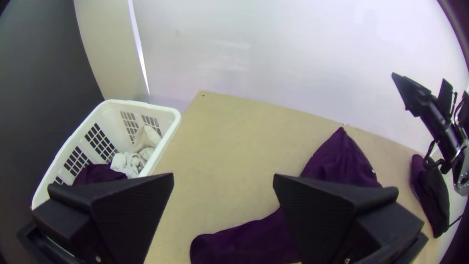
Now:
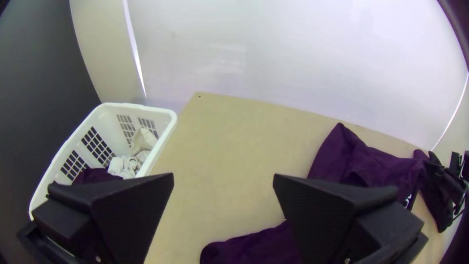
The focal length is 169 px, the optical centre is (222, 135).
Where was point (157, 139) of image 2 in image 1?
[160, 137]
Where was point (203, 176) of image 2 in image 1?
[205, 174]
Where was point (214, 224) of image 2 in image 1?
[213, 220]
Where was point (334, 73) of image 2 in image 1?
[335, 76]
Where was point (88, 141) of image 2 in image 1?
[91, 137]
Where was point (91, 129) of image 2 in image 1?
[94, 125]
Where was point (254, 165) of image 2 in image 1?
[254, 165]
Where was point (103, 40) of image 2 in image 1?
[107, 37]
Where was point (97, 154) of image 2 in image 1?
[100, 150]
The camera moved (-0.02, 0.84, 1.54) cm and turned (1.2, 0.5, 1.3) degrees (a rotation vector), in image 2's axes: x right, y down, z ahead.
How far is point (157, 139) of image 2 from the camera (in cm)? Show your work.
Same point in image 1: (160, 137)
Lens distortion: small
Without the rotation = (160, 137) rotated by (-1.2, -0.5, -1.3) degrees = (158, 142)
Disparity in y = 142 - 139 = 3 px, too small to triangulate
Depth by eye: about 55.3 cm
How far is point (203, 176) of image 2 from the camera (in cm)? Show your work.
Same point in image 1: (205, 174)
Lens distortion: small
Without the rotation = (205, 174) rotated by (-1.2, -0.5, -1.3) degrees = (204, 178)
Disparity in y = 178 - 176 = 2 px, too small to triangulate
Depth by eye: about 34.8 cm
